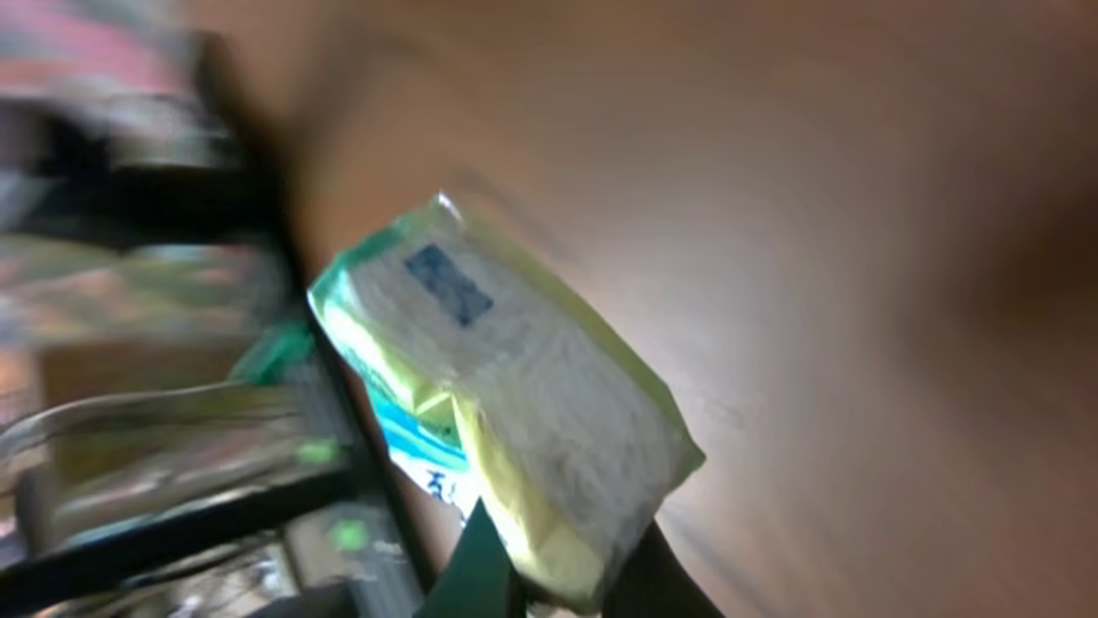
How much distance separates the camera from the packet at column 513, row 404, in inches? Estimated at 2.9 in.
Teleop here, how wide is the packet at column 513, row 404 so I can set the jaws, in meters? Somewhere near 0.028 m.
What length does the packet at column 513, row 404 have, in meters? That's around 0.059 m.
